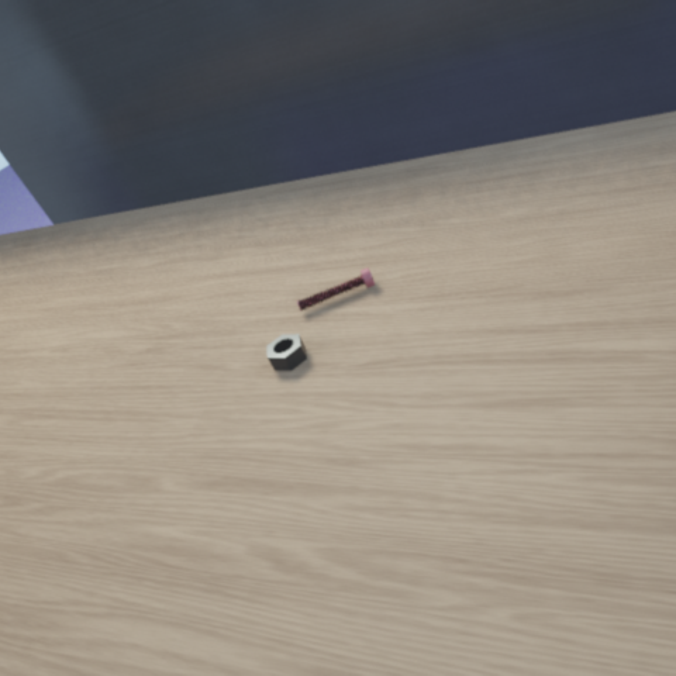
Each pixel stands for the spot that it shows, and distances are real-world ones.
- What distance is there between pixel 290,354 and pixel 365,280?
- 93 mm.
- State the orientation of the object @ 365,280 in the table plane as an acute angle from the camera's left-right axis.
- 11 deg.
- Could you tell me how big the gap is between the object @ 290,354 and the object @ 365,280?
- 38 mm.
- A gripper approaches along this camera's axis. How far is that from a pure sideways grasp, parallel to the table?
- 35 deg.
